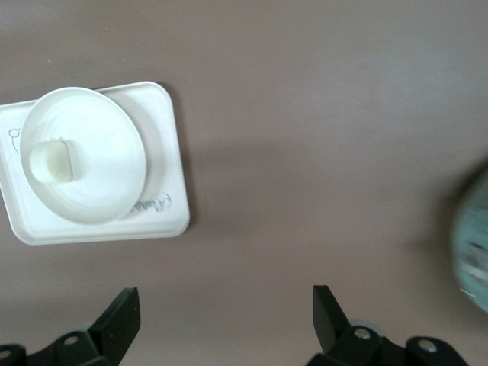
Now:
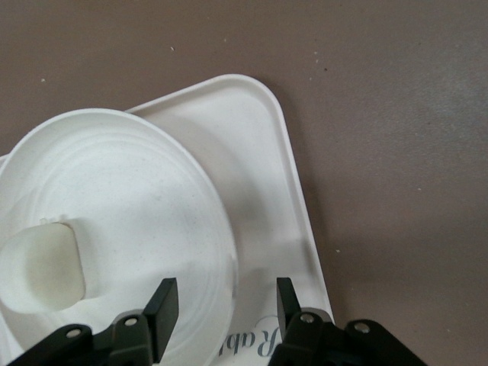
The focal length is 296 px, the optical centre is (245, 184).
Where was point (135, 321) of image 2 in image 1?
on the gripper
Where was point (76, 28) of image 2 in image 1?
[71, 36]
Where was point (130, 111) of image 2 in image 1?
[100, 89]
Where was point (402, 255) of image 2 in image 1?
[218, 170]
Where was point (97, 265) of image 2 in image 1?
[79, 165]
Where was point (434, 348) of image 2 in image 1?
[227, 209]
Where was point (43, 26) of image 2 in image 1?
[50, 30]
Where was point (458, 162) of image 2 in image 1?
[241, 133]
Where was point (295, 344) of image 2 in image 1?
on the gripper
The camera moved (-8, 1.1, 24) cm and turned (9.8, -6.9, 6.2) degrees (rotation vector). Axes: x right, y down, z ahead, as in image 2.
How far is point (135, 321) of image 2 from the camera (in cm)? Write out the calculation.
Match in image 1: it moves with the camera, so can't triangulate
Estimated depth ≈ 11.4 cm
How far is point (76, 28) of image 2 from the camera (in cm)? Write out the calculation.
Match in image 1: (71, 36)
Lens distortion: small
Corrected for the turn = (71, 36) rotated by (-9.8, 6.9, -6.2) degrees = (114, 117)
Parallax in y = 117 − 28 = 89 px
Pixels from centre = 117 − 184 = -67 px
Depth = (focal length × move down − pixels from centre × move ahead) ÷ parallax = (296 × 1.1 − (-67) × 24) ÷ 89 = (325.6 − (-1608)) ÷ 89 = 1933.6 ÷ 89 = 21.7 cm
